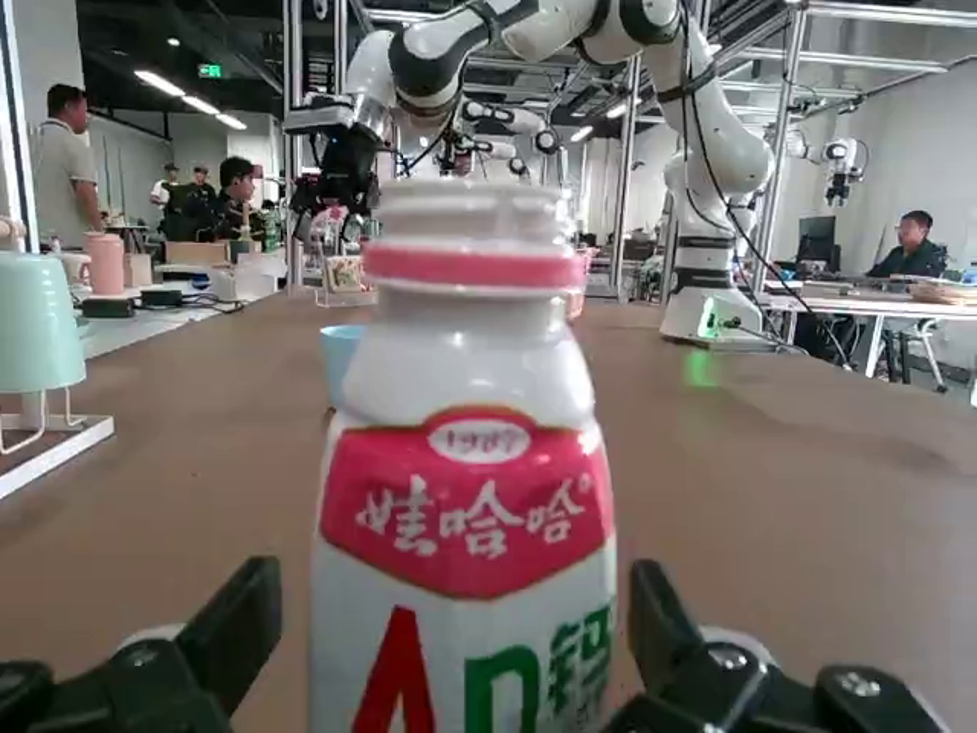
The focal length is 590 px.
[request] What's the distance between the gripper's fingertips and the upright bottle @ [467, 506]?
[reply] Roughly 0.073 m.
